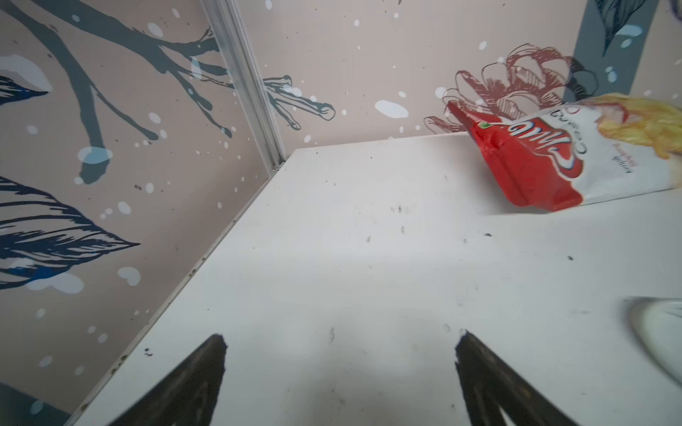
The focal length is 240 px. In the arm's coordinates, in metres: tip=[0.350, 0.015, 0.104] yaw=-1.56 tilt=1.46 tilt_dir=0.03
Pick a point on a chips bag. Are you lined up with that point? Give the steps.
Chips bag: at (553, 162)
Going straight down, the gripper lands: below the picture
Offset right in the picture ≈ 0.209 m
Offset up in the picture ≈ 0.165 m
Picture right, in the arm's axes = (cos(yaw), sin(yaw)) = (cos(-1.56), sin(-1.56)) = (0.011, -1.000)
Picture up, in the arm's axes = (-sin(yaw), cos(yaw)) = (1.000, 0.011)
Move = offset right × picture right + offset up × picture up = 0.209 × (0.011, -1.000) + 0.165 × (1.000, 0.011) = (0.167, -0.207) m
New position = tip + move = (0.350, 0.015) + (0.167, -0.207) = (0.517, -0.192) m
Distance to move = √(0.167² + (-0.207)²) = 0.266 m
Lined up (within 0.02 m)? 0.266 ≥ 0.02, so no
